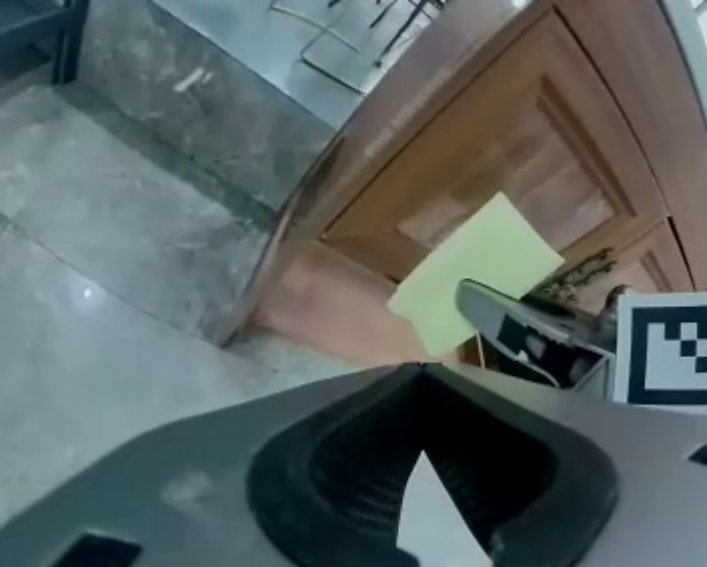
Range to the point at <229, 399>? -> Roughly 53.9 cm.
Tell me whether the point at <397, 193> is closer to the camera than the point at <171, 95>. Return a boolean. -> True
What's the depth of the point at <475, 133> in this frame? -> Roughly 19.9 cm.
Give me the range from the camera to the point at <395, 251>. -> Roughly 31.1 cm.
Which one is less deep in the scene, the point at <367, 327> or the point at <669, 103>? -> The point at <669, 103>.
